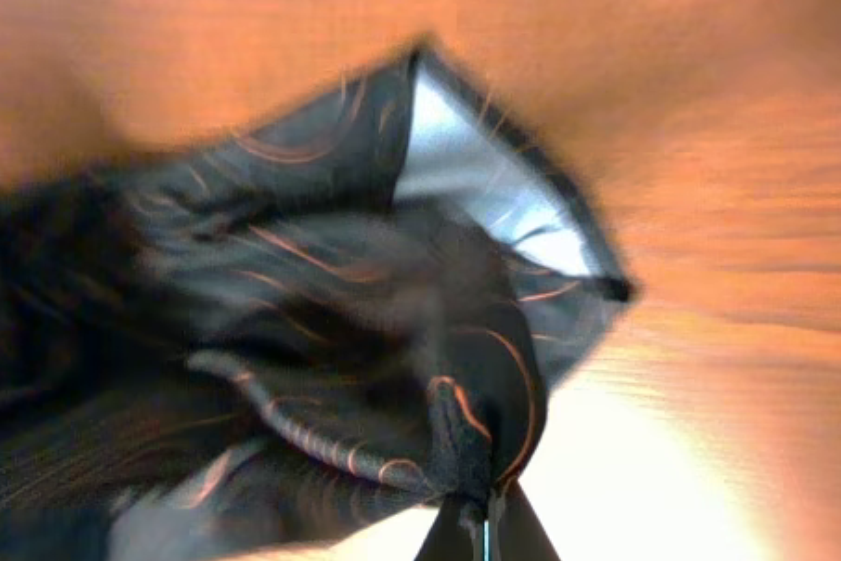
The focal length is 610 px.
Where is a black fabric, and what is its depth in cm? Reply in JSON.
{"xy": [229, 353], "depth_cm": 38.1}
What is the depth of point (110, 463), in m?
0.379
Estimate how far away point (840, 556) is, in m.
0.308
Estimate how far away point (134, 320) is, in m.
0.401
